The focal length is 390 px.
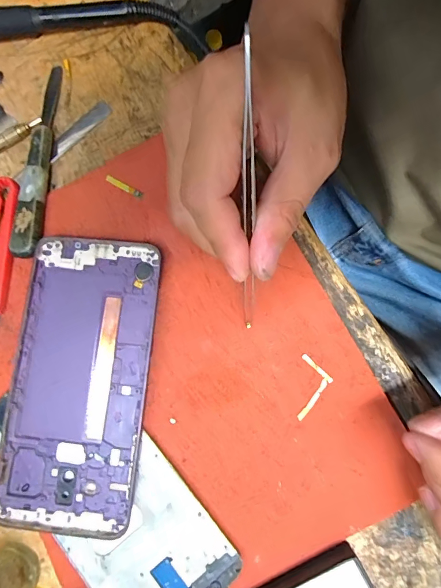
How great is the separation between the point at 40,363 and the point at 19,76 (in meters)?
0.194

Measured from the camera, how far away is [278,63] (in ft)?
0.522

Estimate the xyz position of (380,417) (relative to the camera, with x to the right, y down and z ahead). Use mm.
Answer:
(87, 67, 211)

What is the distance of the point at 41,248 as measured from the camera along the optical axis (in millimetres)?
227

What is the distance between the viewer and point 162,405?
21.7cm

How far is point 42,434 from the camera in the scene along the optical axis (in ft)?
0.682

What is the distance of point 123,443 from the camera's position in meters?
0.207

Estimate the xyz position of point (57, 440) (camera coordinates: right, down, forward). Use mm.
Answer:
(-89, 80, 208)

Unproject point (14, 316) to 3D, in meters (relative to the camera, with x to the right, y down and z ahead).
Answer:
(-0.124, 0.013, 0.229)

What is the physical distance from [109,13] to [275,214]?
0.645ft

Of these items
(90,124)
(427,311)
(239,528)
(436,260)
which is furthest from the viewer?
(427,311)

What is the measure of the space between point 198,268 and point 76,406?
0.340ft

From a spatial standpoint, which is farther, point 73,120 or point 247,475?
point 73,120

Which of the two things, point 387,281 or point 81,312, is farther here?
point 387,281

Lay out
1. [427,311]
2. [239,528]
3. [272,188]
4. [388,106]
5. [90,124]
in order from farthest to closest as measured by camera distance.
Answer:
1. [427,311]
2. [388,106]
3. [90,124]
4. [239,528]
5. [272,188]

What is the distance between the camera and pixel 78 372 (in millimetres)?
216

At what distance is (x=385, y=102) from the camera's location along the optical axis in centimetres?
28.4

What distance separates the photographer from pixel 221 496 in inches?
8.18

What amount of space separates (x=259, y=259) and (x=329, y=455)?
0.382ft

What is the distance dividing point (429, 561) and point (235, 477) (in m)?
0.110

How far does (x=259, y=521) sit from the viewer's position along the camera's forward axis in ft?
0.673

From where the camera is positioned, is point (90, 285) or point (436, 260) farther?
point (436, 260)

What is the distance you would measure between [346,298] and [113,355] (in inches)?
5.45
